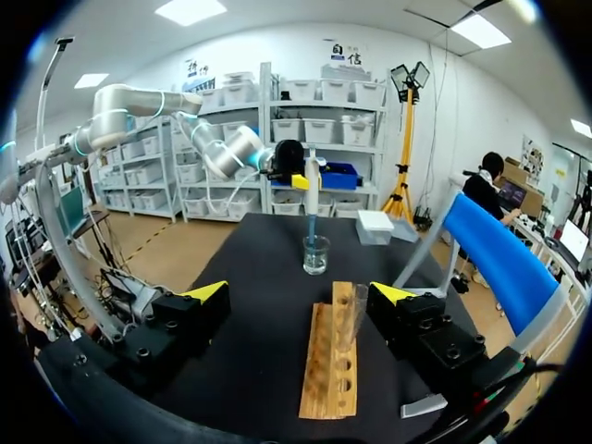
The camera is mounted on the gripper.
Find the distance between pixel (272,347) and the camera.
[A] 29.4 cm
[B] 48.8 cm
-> [A]
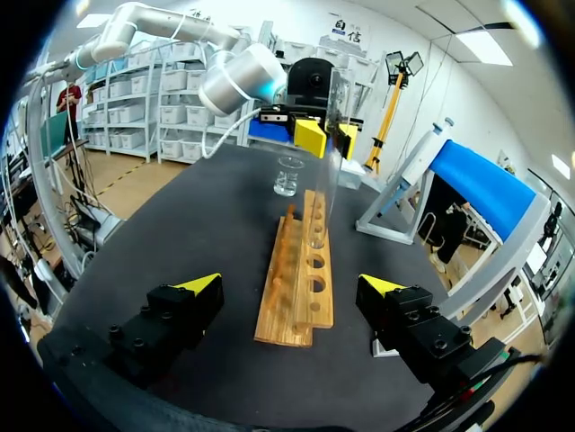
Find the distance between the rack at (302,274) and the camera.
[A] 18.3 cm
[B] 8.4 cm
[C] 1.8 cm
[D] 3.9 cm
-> [A]
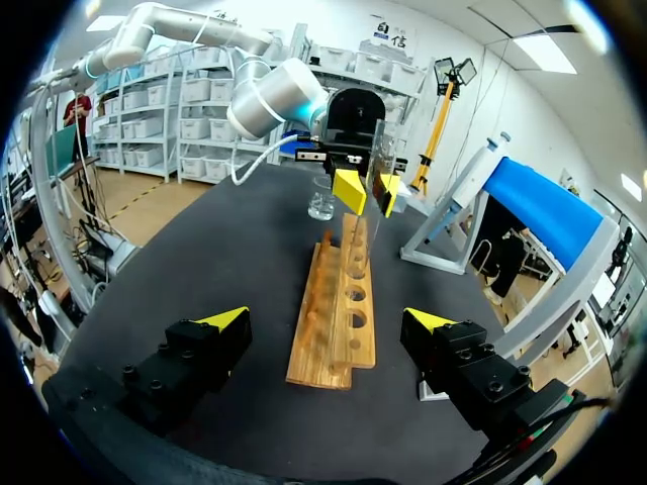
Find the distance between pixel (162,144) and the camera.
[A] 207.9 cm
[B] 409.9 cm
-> [A]
